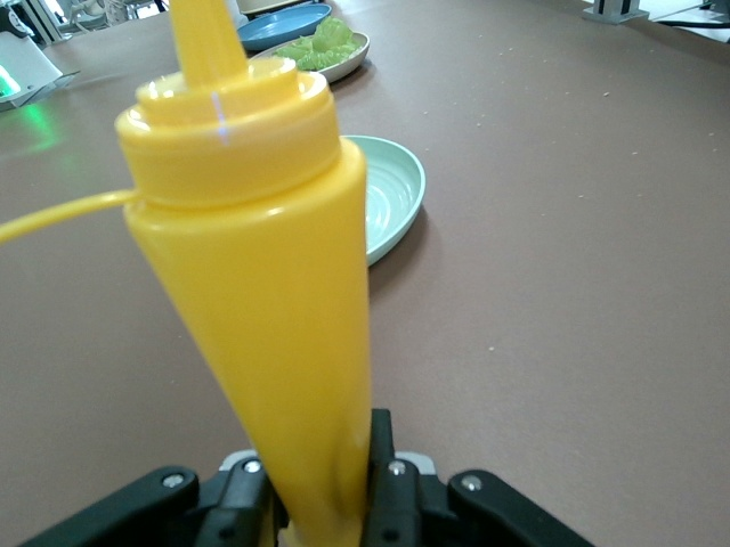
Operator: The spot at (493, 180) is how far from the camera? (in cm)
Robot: 34.8 cm
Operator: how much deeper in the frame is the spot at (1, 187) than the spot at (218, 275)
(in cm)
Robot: 49.3 cm
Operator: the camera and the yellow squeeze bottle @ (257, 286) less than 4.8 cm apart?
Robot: no
